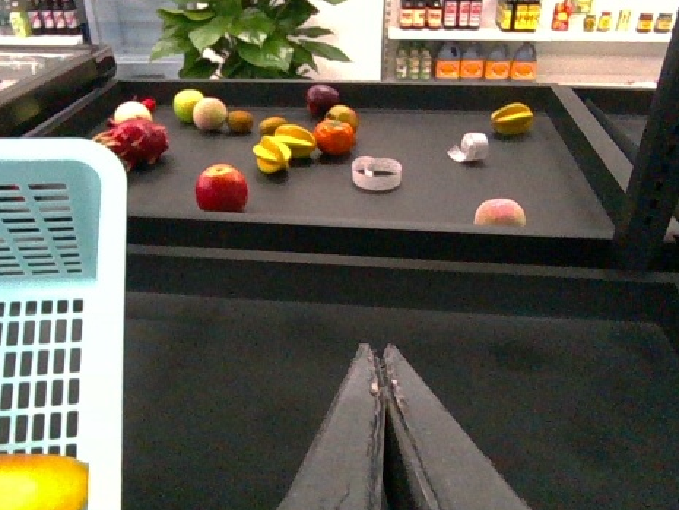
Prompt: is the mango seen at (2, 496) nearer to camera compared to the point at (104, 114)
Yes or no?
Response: yes

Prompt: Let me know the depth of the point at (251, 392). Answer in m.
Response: 0.676 meters

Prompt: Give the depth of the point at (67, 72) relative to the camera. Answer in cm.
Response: 136.9 centimeters

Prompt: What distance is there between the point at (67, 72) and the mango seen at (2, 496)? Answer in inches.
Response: 48.2 inches

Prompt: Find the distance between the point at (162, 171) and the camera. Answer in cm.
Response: 117.4 centimeters

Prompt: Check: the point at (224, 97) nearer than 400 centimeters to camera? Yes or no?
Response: yes

